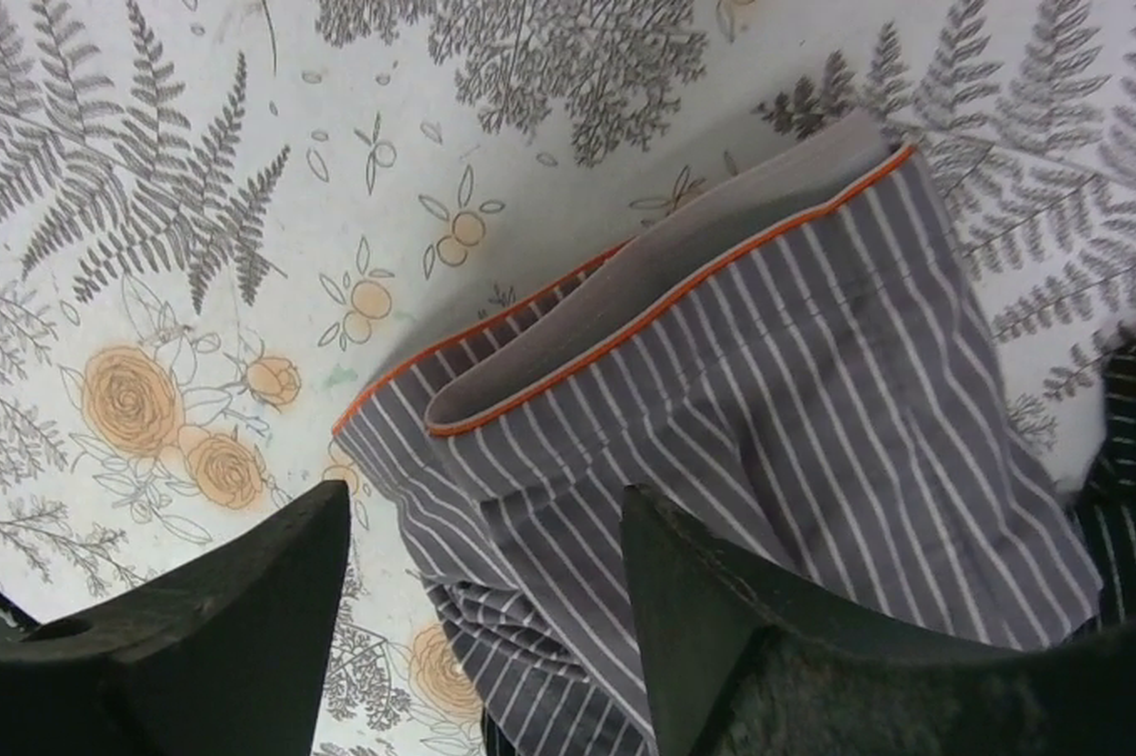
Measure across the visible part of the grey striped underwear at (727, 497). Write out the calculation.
True size ≈ 16.5 cm
Edge pixels: (452, 641), (994, 358)
Size in pixels = √((994 − 452)² + (641 − 358)²) = 611 px
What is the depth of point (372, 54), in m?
0.198
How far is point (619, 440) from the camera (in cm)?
17.2
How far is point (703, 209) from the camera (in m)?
0.165
